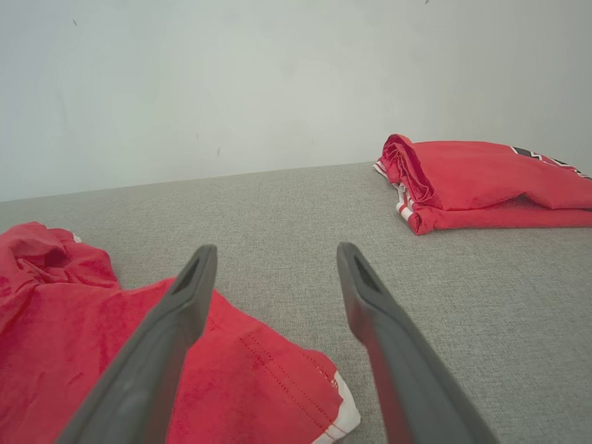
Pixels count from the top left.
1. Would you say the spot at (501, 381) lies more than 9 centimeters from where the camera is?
yes
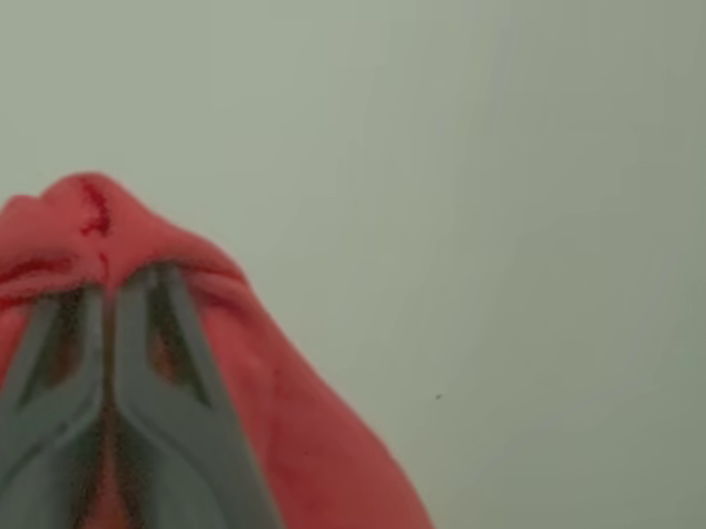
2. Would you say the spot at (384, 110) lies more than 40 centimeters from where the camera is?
yes
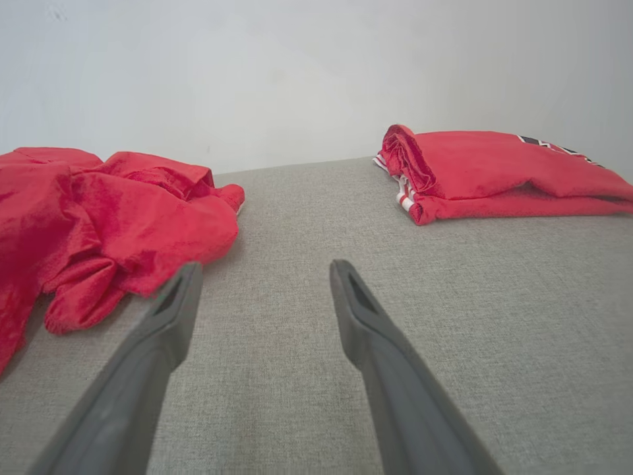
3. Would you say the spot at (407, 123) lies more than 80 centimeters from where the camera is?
no
